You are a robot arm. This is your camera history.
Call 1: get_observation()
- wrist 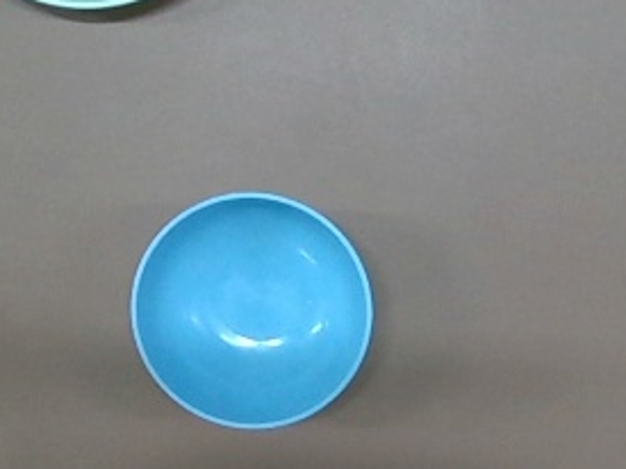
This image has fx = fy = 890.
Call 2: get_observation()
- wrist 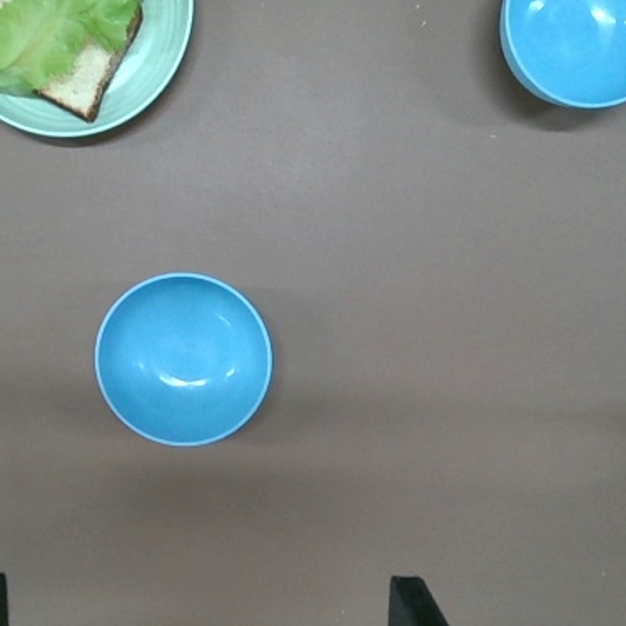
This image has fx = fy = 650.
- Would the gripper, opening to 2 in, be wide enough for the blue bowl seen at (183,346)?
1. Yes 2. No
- 2
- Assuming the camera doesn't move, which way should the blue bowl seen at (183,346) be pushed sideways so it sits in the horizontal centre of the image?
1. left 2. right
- 2
